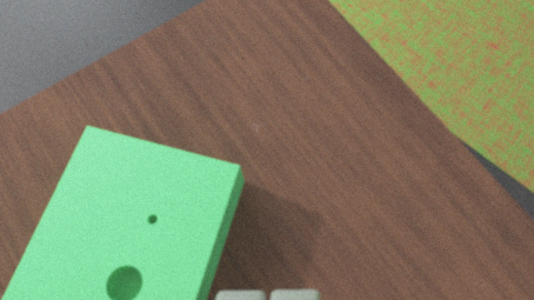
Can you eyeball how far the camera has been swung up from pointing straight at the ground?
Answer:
19 deg
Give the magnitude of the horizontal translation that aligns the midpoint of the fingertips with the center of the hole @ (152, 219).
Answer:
97 millimetres
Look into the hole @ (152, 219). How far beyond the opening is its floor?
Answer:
6 millimetres
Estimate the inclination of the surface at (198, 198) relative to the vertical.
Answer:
90 deg
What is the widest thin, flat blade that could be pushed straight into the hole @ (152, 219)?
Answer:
6 millimetres
